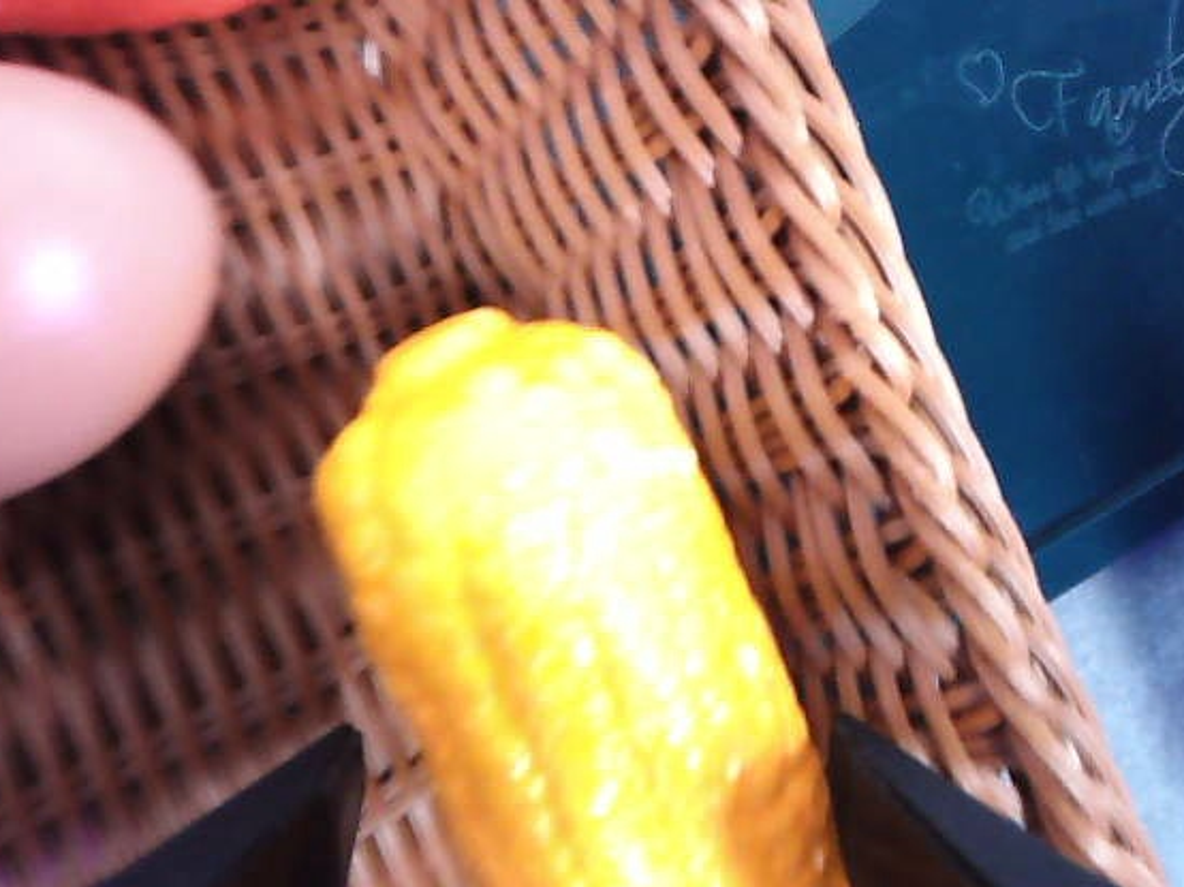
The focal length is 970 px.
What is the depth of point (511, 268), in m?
0.148
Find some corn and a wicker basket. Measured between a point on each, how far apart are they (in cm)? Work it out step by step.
Corn: pixel (584, 708), depth ≈ 10.3 cm
Wicker basket: pixel (819, 428), depth ≈ 12.1 cm
Difference across the image ≈ 4.3 cm
Depth difference = 12.1 − 10.3 = 1.8 cm
Distance = √(difference across the image² + depth difference²) = √(4.3² + 1.8²) = 4.7 cm
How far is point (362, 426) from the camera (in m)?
0.107
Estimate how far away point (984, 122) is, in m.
0.201
